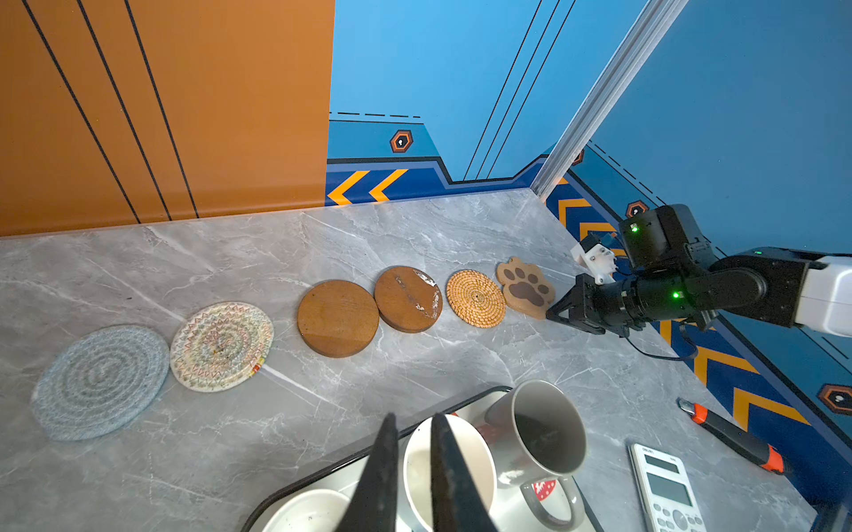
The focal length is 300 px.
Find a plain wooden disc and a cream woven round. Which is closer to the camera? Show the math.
Plain wooden disc: at (338, 313), depth ≈ 41.3 cm
Cream woven round: at (475, 296), depth ≈ 50.9 cm
Depths: 41.3 < 50.9
Closer: plain wooden disc
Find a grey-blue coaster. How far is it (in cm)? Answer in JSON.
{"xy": [102, 381], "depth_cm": 30.3}
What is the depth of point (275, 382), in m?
0.350
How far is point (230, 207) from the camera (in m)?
0.496
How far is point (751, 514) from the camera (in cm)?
41.5
